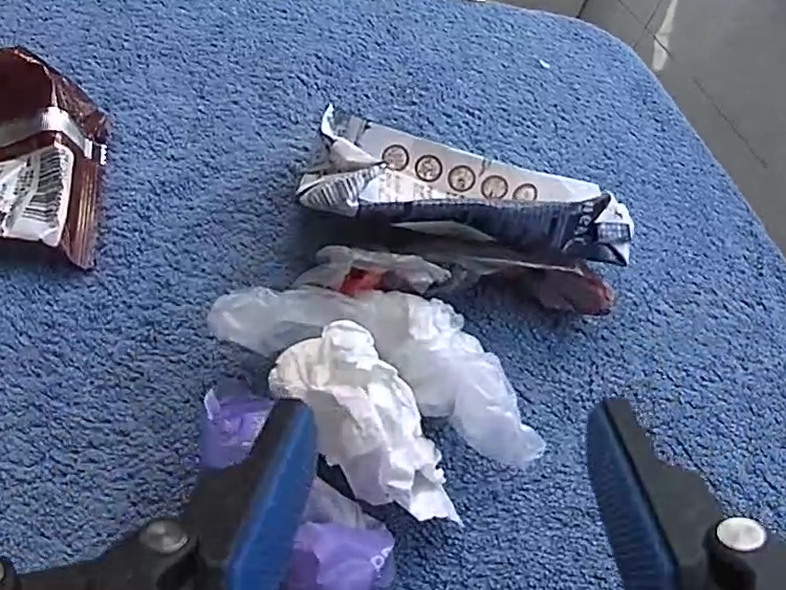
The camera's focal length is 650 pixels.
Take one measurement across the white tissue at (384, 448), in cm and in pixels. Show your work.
True size ≈ 6.0 cm
Edges: (304, 341), (437, 518)
Size in the image = √((437 - 304)² + (518 - 341)²) = 221 px
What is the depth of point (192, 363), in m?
0.196
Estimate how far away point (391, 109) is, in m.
0.318
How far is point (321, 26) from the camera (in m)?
0.347
